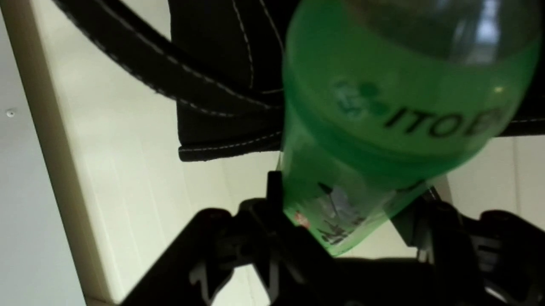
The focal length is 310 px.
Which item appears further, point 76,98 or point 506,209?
point 76,98

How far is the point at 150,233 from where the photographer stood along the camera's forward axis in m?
0.566

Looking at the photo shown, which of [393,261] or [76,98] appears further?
[76,98]

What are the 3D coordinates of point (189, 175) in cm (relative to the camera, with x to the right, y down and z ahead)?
(-13.4, 3.4, 48.9)

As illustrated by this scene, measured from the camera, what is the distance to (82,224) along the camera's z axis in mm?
652

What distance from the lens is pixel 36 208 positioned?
0.588 meters

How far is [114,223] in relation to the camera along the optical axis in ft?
1.986

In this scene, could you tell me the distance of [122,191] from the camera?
569mm

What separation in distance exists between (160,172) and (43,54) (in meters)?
0.315

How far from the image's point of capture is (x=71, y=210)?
65.3cm

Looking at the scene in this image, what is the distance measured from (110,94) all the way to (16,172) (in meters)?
0.240

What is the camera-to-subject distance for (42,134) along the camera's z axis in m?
0.625

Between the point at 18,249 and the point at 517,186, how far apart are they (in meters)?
0.752

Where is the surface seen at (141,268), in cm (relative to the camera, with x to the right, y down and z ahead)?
(-25.8, 22.2, 60.5)

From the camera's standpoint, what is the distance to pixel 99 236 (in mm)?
637

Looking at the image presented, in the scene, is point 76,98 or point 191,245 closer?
point 191,245

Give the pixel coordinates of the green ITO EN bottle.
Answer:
[382, 101]

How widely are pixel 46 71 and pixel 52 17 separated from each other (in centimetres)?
9.9
